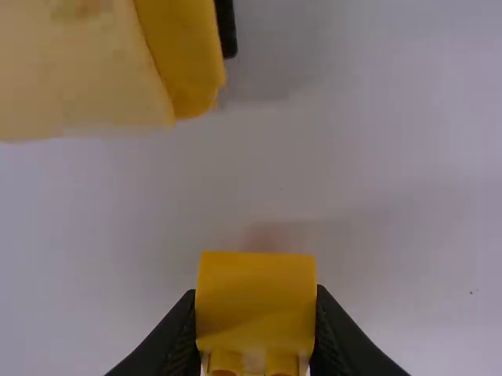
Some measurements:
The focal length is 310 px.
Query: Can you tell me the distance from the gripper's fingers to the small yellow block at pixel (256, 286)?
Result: 18 millimeters
